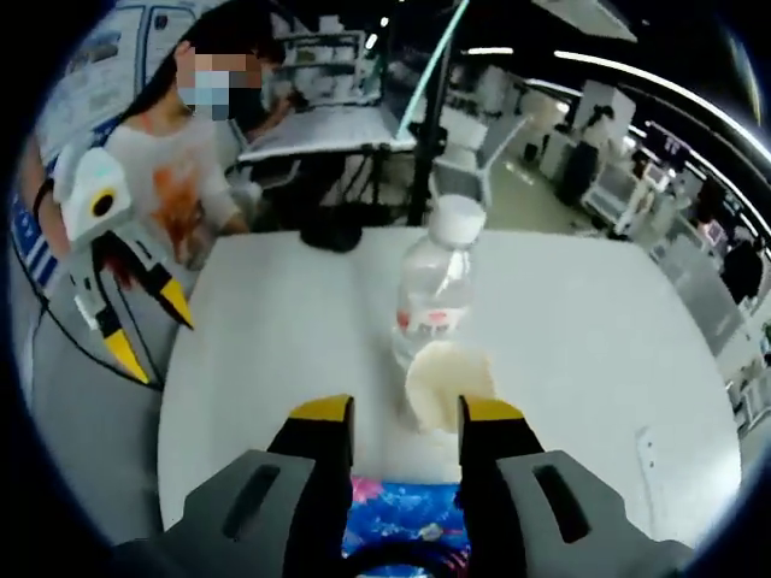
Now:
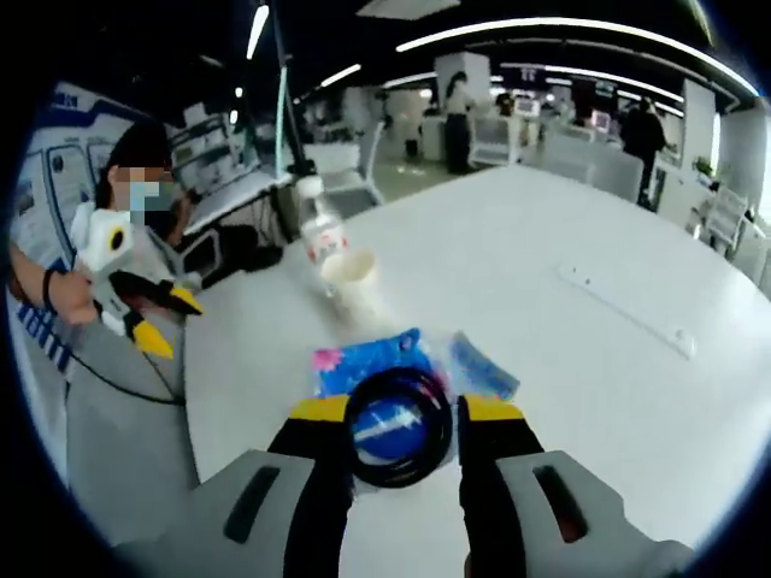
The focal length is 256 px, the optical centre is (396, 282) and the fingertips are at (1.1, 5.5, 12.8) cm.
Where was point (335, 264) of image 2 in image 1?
[434, 354]
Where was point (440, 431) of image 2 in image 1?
out of view
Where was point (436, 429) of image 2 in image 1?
out of view
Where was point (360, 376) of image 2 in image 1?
[389, 528]
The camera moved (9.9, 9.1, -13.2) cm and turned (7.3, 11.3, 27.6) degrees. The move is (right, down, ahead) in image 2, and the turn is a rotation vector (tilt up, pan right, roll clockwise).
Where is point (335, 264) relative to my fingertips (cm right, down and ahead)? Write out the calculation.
In image 1: (434, 354)
Lens distortion: small
Without the rotation = (434, 354) rotated by (-7.3, -11.3, -27.6) degrees = (423, 373)
Shift in y = 373 - 264 = 109 px
Pixels from centre = 373 - 282 = 91 px
Depth = (focal length × move down - pixels from centre × move ahead) / shift = (256 × 9.1 - 91 × (-13.2)) / 109 = (2329.6 - (-1201.2)) / 109 = 3530.8 / 109 = 32.4 cm
Right of the camera ≈ -7.9 cm
Down from the camera ≈ -2.3 cm
From the fingertips = (right, down, depth) - fingertips = (-7.9, -2.3, 32.4) - (1.1, 5.5, 12.8) = (-9.0, -7.8, 19.6) cm
If I closed now, would that point be between the fingertips? no
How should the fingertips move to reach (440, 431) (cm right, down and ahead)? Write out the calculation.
In image 1: out of view, so can't triangulate
Depth ≈ 18.0 cm
Right of the camera ≈ 3.5 cm
Down from the camera ≈ 12.1 cm
From the fingertips = (right, down, depth) - fingertips = (3.5, 12.1, 18.0) - (1.1, 5.5, 12.8) = (2.4, 6.6, 5.2) cm
If I closed now, would that point be between the fingertips? no
